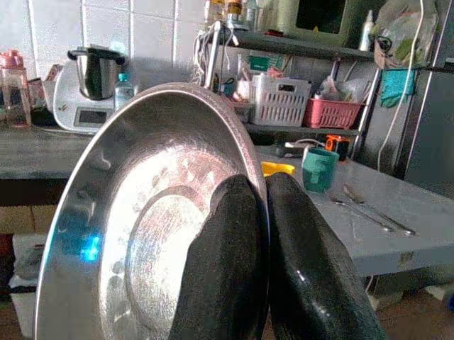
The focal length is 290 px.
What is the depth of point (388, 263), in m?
0.451
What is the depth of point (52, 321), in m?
0.165
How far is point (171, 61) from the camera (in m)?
1.330
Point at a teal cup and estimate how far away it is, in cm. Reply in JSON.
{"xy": [318, 169], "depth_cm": 65.1}
